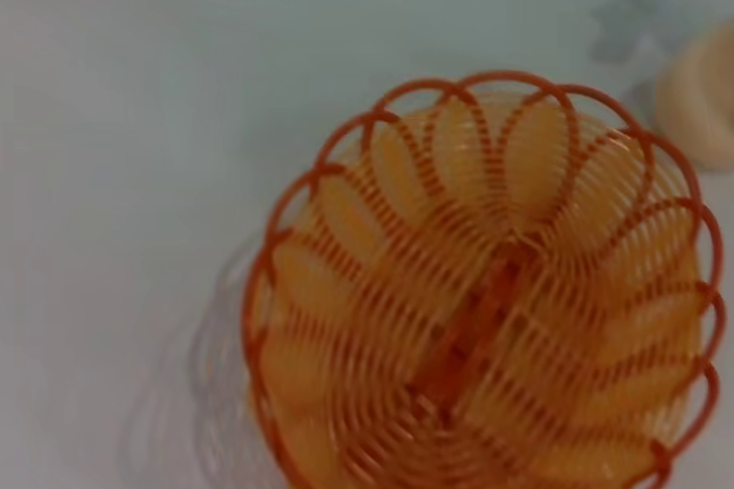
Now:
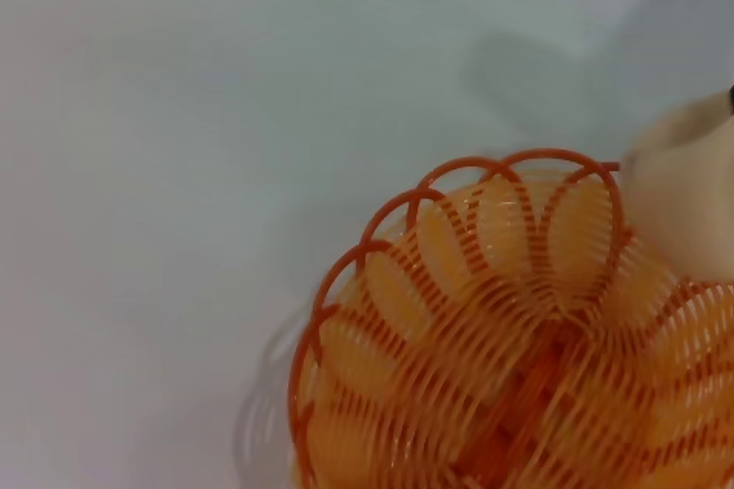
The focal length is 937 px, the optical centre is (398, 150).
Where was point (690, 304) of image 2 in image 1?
[642, 226]
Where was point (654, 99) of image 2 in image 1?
[616, 20]
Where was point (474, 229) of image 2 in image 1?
[430, 151]
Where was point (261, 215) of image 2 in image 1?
[215, 137]
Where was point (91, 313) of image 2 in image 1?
[41, 237]
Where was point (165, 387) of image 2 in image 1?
[118, 311]
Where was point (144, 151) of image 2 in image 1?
[93, 71]
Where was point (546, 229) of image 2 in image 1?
[502, 151]
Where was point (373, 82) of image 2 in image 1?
[332, 1]
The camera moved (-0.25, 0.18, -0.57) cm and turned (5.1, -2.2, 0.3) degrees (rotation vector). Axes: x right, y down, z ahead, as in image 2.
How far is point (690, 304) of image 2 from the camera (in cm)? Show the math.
In image 1: (642, 226)
Lens distortion: small
With the camera's turn undone = (642, 226) rotated by (-5.1, 2.2, -0.3) degrees = (684, 311)
Parallax in y = 311 − 304 = 7 px, too small to triangulate
Depth by eye ≈ 31.9 cm
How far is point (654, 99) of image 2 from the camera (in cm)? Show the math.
In image 1: (616, 20)
Lens distortion: small
With the camera's turn undone = (616, 20) rotated by (-5.1, 2.2, -0.3) degrees = (652, 102)
Parallax in y = 102 − 99 = 3 px, too small to triangulate
Depth by eye ≈ 44.9 cm
